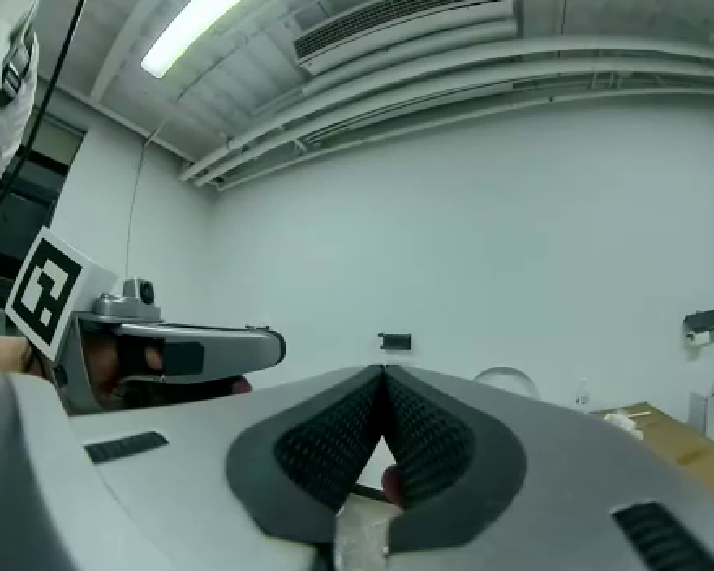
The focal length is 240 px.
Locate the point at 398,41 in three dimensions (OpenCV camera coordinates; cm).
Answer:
(19.8, -140.0, 99.1)

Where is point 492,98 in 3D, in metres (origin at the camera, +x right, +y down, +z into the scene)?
(0.902, -1.264, 1.213)

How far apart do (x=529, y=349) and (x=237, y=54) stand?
8.714 feet

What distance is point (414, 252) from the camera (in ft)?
4.693

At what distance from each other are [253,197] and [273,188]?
0.925 ft

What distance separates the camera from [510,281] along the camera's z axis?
45.10 inches

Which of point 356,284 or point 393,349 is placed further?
point 356,284

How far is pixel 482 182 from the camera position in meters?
1.272

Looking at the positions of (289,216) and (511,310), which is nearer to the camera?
(511,310)

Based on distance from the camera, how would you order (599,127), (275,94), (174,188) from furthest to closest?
(174,188) → (275,94) → (599,127)

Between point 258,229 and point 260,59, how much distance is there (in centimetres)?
141.5

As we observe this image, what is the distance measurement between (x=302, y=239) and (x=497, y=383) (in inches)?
63.00

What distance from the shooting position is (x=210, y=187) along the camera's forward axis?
264.3 centimetres

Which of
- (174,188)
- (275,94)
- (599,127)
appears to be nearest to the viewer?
(599,127)

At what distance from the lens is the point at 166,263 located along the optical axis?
86.07 inches

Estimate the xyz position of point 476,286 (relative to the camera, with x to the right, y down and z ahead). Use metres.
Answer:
(0.641, 0.016, 1.233)

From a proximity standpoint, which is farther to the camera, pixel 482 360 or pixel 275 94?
pixel 275 94

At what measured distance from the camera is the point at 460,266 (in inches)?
50.74

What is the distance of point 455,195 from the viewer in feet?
4.418

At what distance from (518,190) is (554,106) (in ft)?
2.483

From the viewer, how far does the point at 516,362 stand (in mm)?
1081

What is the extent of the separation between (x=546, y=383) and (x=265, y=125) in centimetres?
242.8

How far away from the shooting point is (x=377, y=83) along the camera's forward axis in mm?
1157
